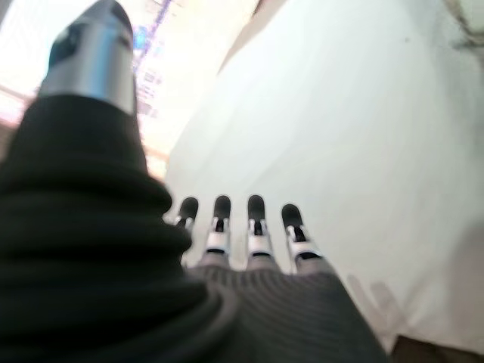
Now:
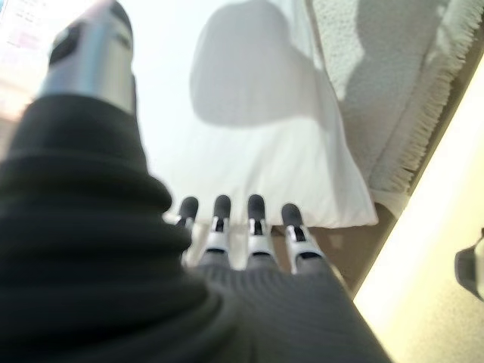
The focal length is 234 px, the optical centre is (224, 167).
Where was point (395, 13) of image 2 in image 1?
out of view
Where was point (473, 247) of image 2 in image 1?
out of view
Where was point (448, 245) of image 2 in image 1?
out of view
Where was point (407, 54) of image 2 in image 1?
out of view
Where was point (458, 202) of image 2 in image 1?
out of view
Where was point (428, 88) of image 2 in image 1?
out of view
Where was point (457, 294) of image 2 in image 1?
out of view
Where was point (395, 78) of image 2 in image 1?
out of view
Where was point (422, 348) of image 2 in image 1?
out of view
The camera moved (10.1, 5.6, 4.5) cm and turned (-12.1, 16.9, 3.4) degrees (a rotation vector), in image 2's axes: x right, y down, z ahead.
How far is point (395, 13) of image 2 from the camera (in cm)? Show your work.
In image 1: out of view, so can't triangulate
Depth by eye ≈ 32.3 cm
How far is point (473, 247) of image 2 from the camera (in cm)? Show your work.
In image 1: out of view, so can't triangulate
Depth by eye ≈ 40.2 cm
